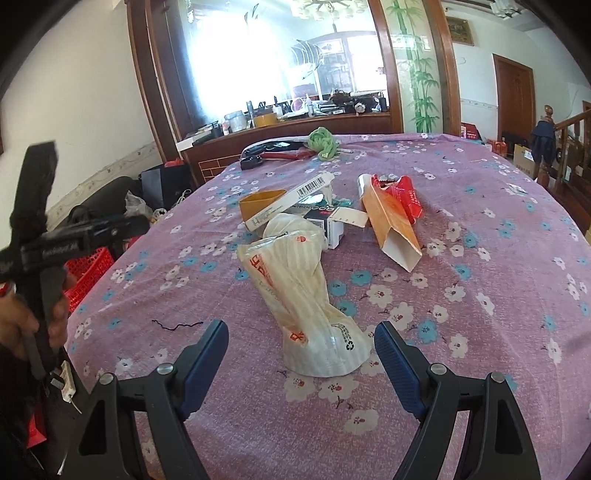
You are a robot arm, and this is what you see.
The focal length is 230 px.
Please report the distance between the lens and the orange-and-white open-ended box @ x=392, y=229.
A. 0.095 m
B. 0.183 m
=> B.
Please report the distance between the lens and the barcode @ x=312, y=185.
A. 0.243 m
B. 0.162 m
=> A.
Please report the distance between the lens and the red wrapper @ x=406, y=198.
A. 0.171 m
B. 0.254 m
C. 0.115 m
D. 0.378 m
=> B.
Please report the distance between the lens and the small black-and-white box @ x=331, y=225.
A. 0.241 m
B. 0.437 m
C. 0.794 m
D. 1.442 m
=> A.
Please report the distance between the lens and the crumpled white plastic bag @ x=307, y=292.
A. 0.092 m
B. 0.258 m
C. 0.154 m
D. 0.432 m
=> C.
Please report the distance between the lens and pixel x=364, y=232.
A. 0.265 m
B. 0.107 m
C. 0.169 m
D. 0.418 m
=> A.
camera to pixel x=110, y=181 distance pls
A. 1.045 m
B. 1.682 m
=> A.
